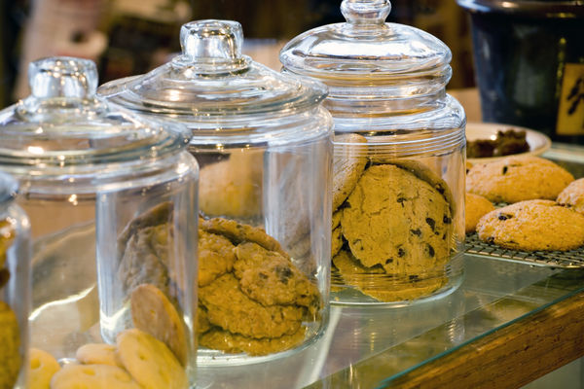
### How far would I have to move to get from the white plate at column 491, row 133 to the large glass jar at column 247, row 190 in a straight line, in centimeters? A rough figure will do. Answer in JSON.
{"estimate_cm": 63}

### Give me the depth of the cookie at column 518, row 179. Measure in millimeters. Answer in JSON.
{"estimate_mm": 1278}

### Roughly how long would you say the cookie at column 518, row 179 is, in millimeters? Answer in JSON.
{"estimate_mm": 100}

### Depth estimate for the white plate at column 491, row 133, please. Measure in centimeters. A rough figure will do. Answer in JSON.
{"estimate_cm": 156}

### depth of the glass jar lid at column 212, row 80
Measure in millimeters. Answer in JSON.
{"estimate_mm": 948}

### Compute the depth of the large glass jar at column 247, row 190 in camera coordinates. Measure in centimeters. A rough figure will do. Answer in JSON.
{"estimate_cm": 99}

